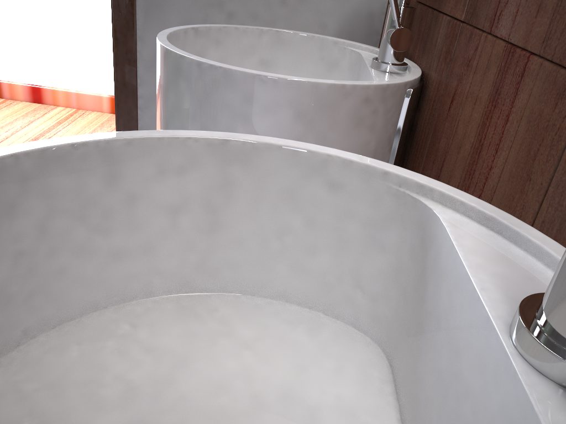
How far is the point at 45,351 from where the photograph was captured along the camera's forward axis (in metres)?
0.37

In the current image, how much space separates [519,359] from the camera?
220 millimetres

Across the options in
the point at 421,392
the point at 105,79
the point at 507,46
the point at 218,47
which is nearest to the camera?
the point at 421,392

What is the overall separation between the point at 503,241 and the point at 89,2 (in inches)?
115

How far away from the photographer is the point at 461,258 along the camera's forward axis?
11.5 inches

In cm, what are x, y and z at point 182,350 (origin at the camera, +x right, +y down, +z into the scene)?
(-8, 11, 39)

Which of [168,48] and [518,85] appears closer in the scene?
[518,85]

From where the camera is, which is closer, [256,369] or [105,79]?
[256,369]

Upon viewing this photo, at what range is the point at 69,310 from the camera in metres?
0.40

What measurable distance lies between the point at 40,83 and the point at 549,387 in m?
3.25

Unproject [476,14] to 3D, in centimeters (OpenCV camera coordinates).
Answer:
(22, -22, 56)

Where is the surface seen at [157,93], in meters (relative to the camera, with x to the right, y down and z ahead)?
(-0.19, -0.18, 0.74)

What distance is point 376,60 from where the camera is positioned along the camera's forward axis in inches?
30.4

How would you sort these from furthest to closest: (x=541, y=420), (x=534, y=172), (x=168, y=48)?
(x=168, y=48) > (x=534, y=172) > (x=541, y=420)

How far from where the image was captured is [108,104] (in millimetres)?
2936

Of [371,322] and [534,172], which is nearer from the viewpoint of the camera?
[534,172]

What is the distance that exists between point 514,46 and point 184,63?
394 millimetres

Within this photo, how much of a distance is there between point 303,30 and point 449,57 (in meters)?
0.65

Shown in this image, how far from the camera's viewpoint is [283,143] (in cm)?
40

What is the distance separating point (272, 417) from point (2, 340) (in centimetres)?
20

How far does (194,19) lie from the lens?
121 cm

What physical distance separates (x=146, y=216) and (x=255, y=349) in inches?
5.6

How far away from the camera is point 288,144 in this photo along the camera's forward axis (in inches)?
15.5
